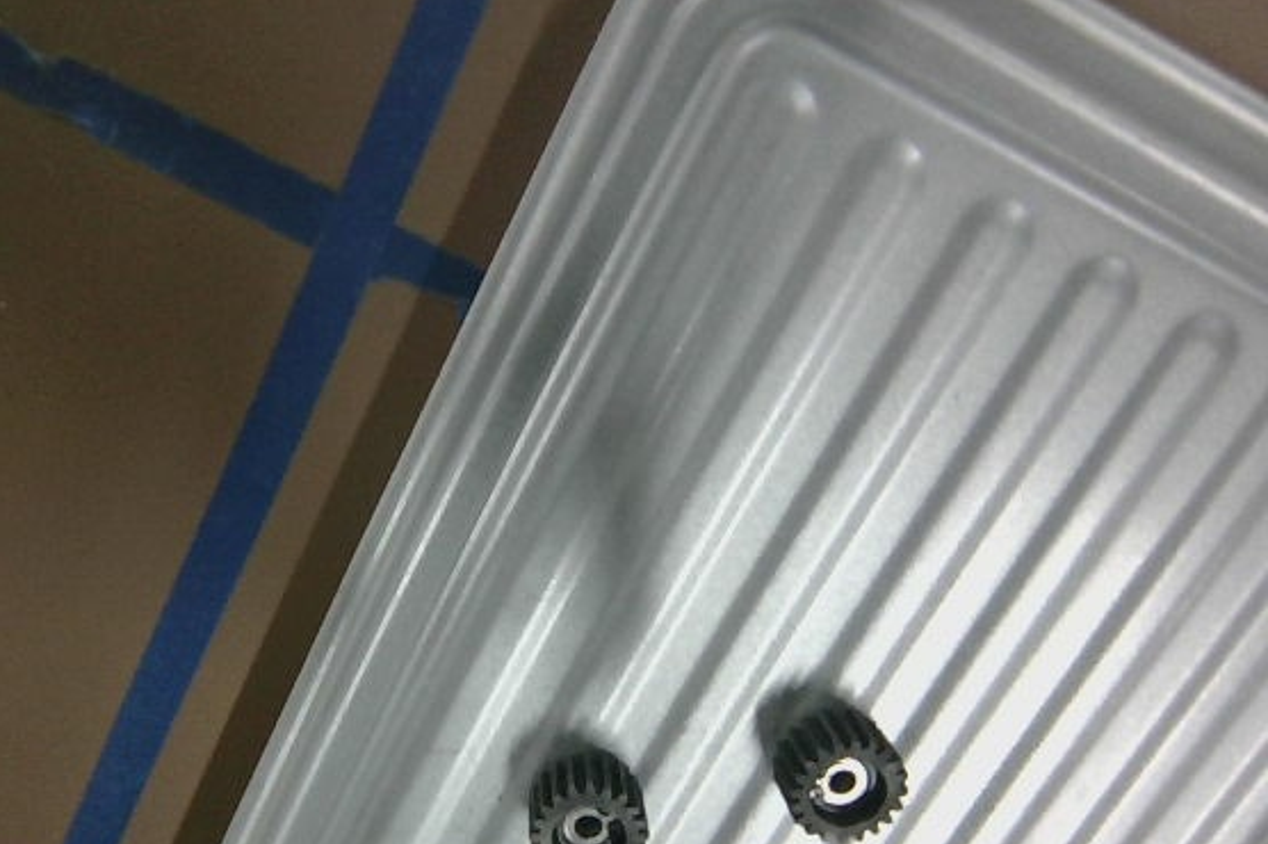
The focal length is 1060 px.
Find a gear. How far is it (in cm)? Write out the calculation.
Location: (587, 801)
Opposite edges: (530, 817), (646, 817)
Size in the image = 646 - 530 = 116 px
Actual size ≈ 2.1 cm
Distance = focal length × actual size / size in the image = 1060 × 2.1 / 116 = 19.2 cm
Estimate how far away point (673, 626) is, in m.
0.189
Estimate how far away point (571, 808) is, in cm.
18.7
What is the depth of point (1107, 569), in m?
0.186
